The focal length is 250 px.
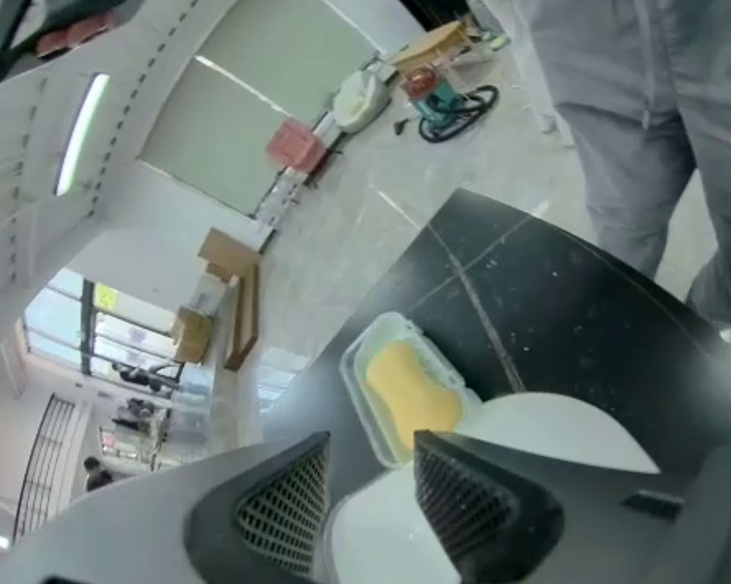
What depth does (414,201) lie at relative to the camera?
1699 millimetres

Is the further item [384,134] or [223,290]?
[223,290]

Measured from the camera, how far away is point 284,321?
2405mm

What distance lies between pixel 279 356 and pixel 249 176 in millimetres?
2931

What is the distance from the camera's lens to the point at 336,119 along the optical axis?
3.202m

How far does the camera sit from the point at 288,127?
123.01 inches

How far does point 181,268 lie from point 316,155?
9.648 ft

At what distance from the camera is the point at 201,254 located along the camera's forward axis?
11.929 ft

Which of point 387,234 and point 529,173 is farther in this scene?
point 387,234

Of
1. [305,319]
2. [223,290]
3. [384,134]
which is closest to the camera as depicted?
[305,319]

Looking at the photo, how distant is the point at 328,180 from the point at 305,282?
5.285 ft

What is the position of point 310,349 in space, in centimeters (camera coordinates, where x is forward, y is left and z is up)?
(186.4, 42.9, -44.5)

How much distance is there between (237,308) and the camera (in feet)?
10.895

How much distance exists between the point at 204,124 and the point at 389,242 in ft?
11.418

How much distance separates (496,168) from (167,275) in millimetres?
4878

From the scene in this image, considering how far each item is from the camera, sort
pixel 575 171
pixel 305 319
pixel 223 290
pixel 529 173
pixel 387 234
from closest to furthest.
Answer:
pixel 575 171
pixel 529 173
pixel 387 234
pixel 305 319
pixel 223 290

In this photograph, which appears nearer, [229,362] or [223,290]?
[229,362]

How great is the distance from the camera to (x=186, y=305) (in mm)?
4044

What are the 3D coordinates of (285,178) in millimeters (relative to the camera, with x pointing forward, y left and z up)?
(3550, 1204, 1745)

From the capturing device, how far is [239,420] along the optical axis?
90.00 inches

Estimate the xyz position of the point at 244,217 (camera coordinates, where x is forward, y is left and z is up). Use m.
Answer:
(3.784, 1.967, 1.237)

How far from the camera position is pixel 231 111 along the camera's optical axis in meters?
2.952

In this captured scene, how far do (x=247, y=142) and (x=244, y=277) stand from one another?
2.138 metres
